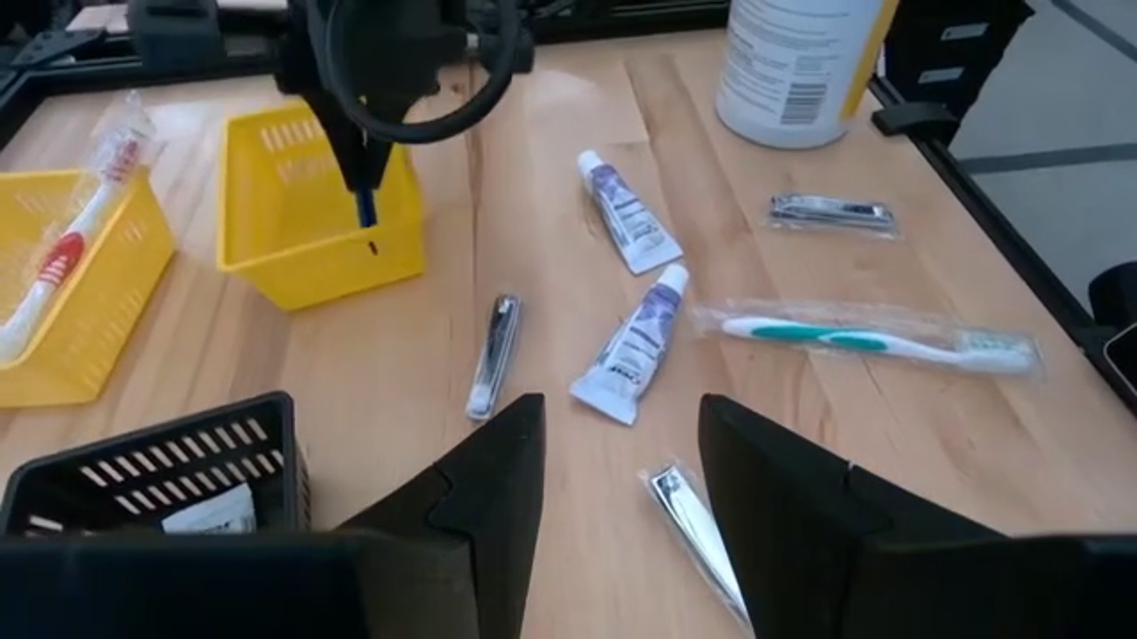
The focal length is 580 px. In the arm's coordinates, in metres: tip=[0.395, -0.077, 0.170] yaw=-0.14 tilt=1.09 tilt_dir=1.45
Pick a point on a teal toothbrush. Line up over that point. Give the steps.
Teal toothbrush: at (853, 338)
Spot straight below the gripper: below the image
Error right in the image ≈ 0.137 m
Error up in the image ≈ 0.147 m
Image right, in the arm's axes = (cos(yaw), sin(yaw)) = (cos(-0.14), sin(-0.14)) = (0.990, -0.140)
Image up, in the arm's axes = (-sin(yaw), cos(yaw)) = (0.140, 0.990)
Move = error right × image right + error up × image up = 0.137 × (0.990, -0.140) + 0.147 × (0.140, 0.990) = (0.156, 0.126) m
New position = tip + move = (0.395, -0.077) + (0.156, 0.126) = (0.551, 0.049) m
Length of the move = √(0.156² + 0.126²) = 0.201 m
Lined up before moving (within 0.02 m)? 0.201 ≥ 0.02, so no
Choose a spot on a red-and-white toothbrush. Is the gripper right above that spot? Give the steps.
Red-and-white toothbrush: at (57, 267)
Spot straight below the gripper: below the image
Error right in the image ≈ -0.312 m
Error up in the image ≈ 0.185 m
Image right, in the arm's axes = (cos(yaw), sin(yaw)) = (cos(-0.14), sin(-0.14)) = (0.990, -0.140)
Image up, in the arm's axes = (-sin(yaw), cos(yaw)) = (0.140, 0.990)
Move = error right × image right + error up × image up = -0.312 × (0.990, -0.140) + 0.185 × (0.140, 0.990) = (-0.283, 0.227) m
New position = tip + move = (0.395, -0.077) + (-0.283, 0.227) = (0.112, 0.150) m
Length of the move = √((-0.283)² + 0.227²) = 0.363 m
Lined up (within 0.02 m)? 0.363 ≥ 0.02, so no
